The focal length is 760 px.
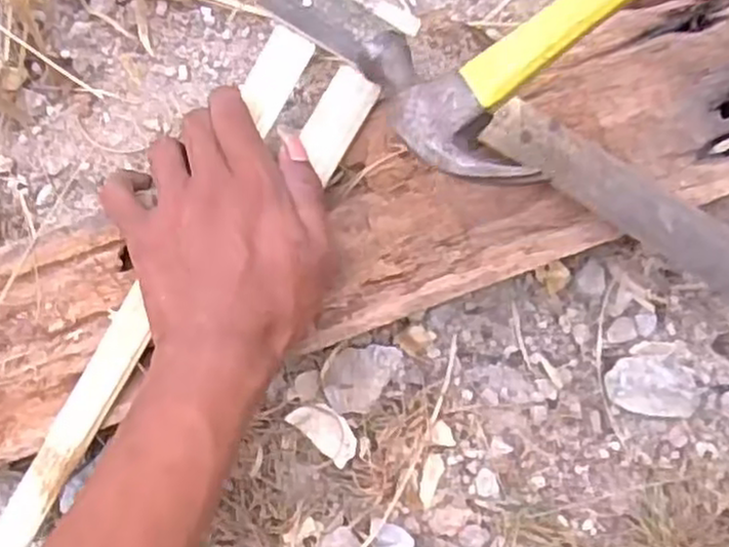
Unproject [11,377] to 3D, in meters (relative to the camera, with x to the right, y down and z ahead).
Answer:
(-0.192, 0.056, 0.389)

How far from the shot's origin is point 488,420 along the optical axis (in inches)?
17.55

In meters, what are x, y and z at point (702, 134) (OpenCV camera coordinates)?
(0.164, -0.067, 0.417)

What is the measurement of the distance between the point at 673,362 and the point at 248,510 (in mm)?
250

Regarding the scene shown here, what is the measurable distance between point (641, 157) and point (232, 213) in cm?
20.6

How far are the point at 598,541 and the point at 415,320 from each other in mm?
156

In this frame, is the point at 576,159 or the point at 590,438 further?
the point at 590,438

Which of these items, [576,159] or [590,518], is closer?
[576,159]

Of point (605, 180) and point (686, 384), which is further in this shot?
point (686, 384)

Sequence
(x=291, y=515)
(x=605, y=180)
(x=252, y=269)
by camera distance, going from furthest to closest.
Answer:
(x=291, y=515) > (x=605, y=180) > (x=252, y=269)

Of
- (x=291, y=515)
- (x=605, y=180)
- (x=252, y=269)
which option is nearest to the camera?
(x=252, y=269)

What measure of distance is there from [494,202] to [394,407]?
0.128 m

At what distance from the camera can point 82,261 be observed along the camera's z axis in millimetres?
390

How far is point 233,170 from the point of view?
14.50 inches

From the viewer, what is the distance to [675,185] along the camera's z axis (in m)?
0.415

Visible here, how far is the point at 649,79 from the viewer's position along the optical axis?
42.0cm

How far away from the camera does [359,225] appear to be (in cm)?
40.2

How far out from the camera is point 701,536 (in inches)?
17.05

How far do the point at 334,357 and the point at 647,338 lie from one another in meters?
0.175

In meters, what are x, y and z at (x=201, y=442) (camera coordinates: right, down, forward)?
(-0.067, 0.069, 0.300)

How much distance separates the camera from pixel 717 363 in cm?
45.4

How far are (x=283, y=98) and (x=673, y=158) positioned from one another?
0.647 ft

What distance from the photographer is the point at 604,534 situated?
17.22 inches
